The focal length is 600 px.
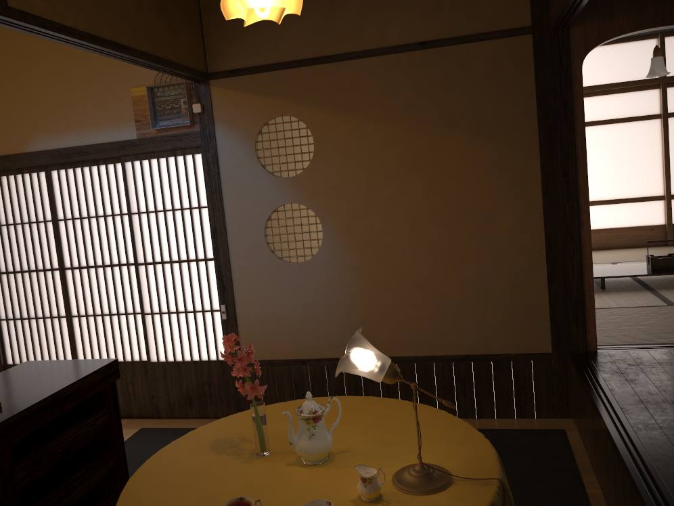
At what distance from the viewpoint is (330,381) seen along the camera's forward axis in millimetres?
4245

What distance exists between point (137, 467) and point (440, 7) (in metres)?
3.47

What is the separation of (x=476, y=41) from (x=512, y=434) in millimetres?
2451

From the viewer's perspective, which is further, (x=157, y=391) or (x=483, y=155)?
(x=157, y=391)

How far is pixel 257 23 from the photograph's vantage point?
13.1 feet

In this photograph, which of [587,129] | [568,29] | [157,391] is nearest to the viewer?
[568,29]

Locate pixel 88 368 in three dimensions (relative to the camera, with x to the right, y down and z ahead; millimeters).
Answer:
(-1088, 503, 2636)

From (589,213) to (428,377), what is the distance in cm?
149

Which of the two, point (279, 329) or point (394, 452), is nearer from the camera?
point (394, 452)

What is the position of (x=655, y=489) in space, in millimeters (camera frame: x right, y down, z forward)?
(1188, 880, 2263)

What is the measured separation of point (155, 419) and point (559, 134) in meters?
3.52

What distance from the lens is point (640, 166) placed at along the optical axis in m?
11.3

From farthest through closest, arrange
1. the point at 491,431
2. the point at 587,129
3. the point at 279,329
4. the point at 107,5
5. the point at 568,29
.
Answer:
the point at 587,129
the point at 279,329
the point at 491,431
the point at 568,29
the point at 107,5

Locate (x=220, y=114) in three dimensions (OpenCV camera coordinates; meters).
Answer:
(-0.81, -0.96, 4.15)

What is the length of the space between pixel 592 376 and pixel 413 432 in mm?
1571

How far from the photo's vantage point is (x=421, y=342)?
4.06 m

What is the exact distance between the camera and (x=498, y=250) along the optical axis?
12.7ft

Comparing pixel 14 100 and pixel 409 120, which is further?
pixel 14 100

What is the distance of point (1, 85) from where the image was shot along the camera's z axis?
4499 mm

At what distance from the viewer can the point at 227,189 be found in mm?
4216

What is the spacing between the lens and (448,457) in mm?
2098

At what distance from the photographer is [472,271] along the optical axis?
392cm

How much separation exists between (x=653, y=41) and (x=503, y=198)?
9447mm
